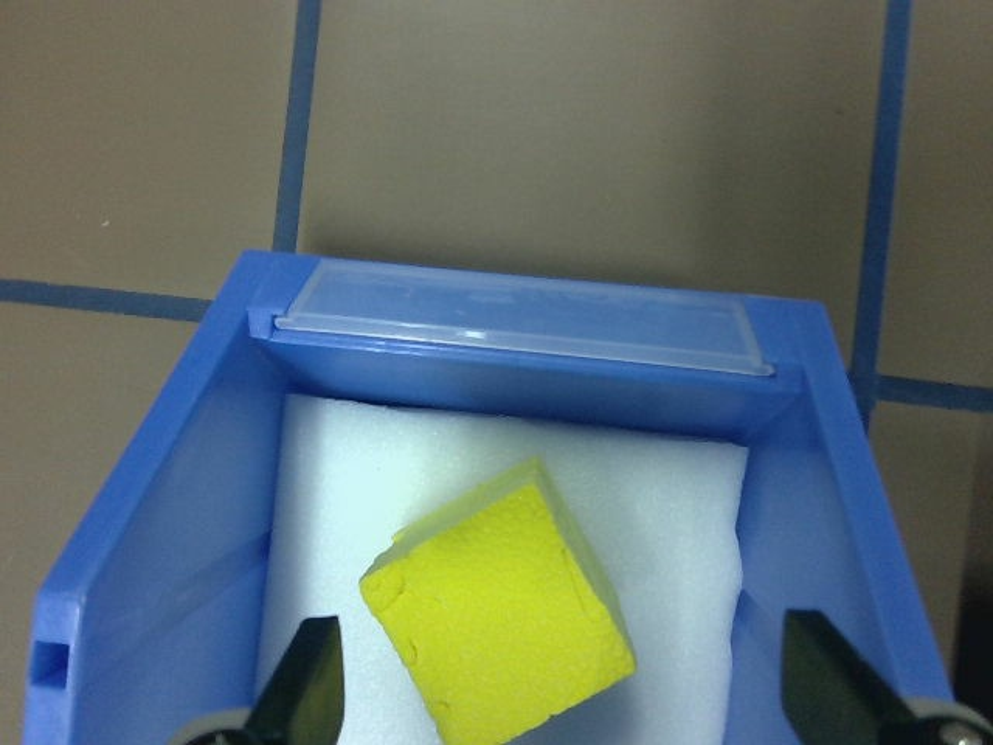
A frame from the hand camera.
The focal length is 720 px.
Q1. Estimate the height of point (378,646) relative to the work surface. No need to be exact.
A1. 0.03m.

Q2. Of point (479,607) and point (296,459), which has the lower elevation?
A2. Point (296,459).

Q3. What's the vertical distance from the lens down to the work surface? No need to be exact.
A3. 0.29m.

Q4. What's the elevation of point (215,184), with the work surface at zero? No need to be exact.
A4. 0.00m.

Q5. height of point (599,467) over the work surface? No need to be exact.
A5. 0.03m.

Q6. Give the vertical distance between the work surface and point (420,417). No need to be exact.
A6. 0.03m.

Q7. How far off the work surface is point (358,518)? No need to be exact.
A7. 0.03m.

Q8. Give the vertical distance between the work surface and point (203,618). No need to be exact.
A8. 0.08m.

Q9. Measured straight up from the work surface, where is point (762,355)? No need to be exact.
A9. 0.07m.

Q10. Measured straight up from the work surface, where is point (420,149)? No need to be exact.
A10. 0.00m.

